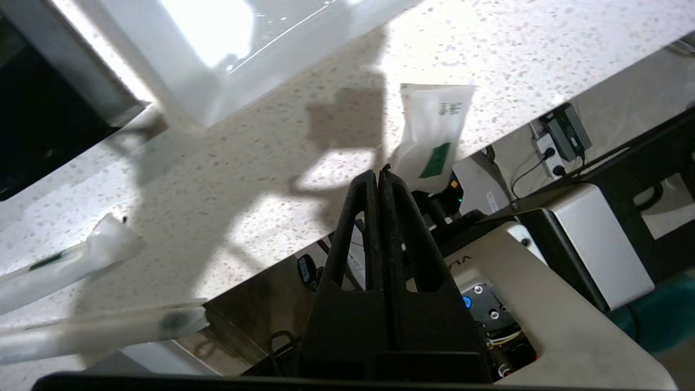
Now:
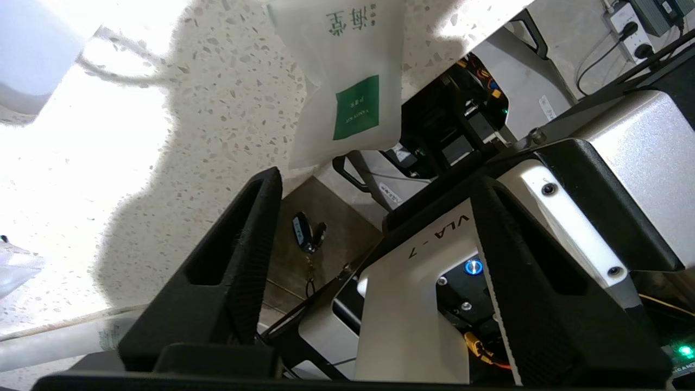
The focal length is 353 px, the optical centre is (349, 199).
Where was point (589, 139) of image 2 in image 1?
[552, 210]
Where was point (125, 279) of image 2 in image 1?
[199, 273]
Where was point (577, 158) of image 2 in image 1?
[544, 222]
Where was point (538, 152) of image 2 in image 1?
[517, 216]
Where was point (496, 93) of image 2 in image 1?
[454, 184]
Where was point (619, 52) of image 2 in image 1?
[542, 168]
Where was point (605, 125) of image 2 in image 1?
[561, 202]
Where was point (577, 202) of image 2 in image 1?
[543, 254]
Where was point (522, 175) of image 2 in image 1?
[508, 230]
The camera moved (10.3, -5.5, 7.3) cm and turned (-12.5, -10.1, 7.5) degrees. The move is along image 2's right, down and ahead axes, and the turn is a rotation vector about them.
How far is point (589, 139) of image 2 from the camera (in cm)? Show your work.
Same point in image 1: (552, 210)
Lens distortion: small
Without the rotation = (552, 210) rotated by (12.5, 10.1, -7.5) degrees = (647, 93)
Parallax in x = 647 - 589 = 58 px
Pixels from centre = 647 - 349 = 298 px
Depth = (focal length * move right - pixels from centre * move ahead) / parallax = (353 * 10.3 - 298 * 7.3) / 58 = (3635.9 - 2175.4) / 58 = 1460.5 / 58 = 25.2 cm
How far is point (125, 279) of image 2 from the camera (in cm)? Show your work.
Same point in image 1: (199, 273)
Lens distortion: small
Without the rotation = (199, 273) rotated by (12.5, 10.1, -7.5) degrees = (276, 207)
Parallax in x = 276 - 125 = 151 px
Pixels from centre = 276 - 349 = -73 px
Depth = (focal length * move right - pixels from centre * move ahead) / parallax = (353 * 10.3 - (-73) * 7.3) / 151 = (3635.9 - (-532.9)) / 151 = 4168.8 / 151 = 27.6 cm
